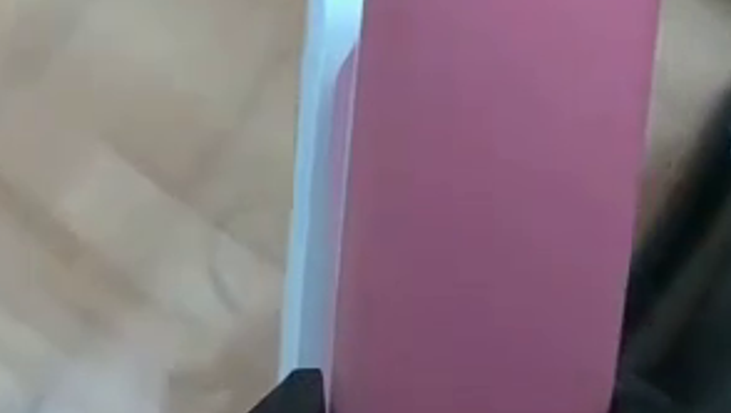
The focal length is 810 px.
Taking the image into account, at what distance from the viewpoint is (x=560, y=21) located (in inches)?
3.08

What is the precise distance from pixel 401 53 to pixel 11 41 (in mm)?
166

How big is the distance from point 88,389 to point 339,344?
136mm

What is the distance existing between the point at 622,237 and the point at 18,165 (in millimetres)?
171

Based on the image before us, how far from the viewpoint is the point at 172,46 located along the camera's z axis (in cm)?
21.3

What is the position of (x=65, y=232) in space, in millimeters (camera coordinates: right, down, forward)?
(-76, 7, 205)

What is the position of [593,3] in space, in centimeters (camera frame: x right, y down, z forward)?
(2.2, -1.9, 7.8)

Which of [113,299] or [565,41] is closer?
[565,41]

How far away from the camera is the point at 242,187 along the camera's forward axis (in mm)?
208

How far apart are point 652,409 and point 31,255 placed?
6.50 inches

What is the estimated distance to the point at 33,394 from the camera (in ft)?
0.65

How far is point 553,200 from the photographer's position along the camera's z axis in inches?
3.12

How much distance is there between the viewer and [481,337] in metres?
0.08

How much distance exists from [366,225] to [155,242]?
135 mm

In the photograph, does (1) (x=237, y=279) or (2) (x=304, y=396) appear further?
(1) (x=237, y=279)

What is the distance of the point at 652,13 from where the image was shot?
0.265 ft

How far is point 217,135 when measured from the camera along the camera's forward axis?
0.690ft

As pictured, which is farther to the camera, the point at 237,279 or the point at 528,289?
the point at 237,279

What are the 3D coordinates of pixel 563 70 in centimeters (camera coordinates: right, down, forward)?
(1.9, -1.3, 7.9)

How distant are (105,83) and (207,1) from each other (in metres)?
0.03

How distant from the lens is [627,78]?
0.261 ft
